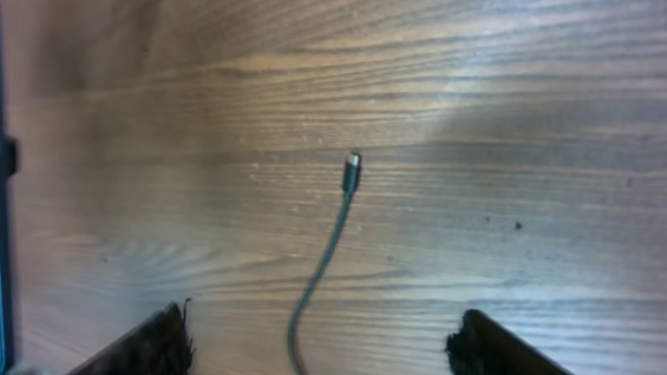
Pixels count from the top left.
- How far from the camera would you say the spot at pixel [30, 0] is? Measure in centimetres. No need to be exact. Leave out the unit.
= 38
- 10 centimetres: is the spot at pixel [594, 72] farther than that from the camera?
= Yes
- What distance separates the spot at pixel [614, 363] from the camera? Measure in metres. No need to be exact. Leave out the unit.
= 0.23
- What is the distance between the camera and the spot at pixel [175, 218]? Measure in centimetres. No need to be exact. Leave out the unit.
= 37
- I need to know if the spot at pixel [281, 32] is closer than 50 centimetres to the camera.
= Yes
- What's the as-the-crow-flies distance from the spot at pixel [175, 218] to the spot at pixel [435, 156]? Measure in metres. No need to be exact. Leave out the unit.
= 0.26
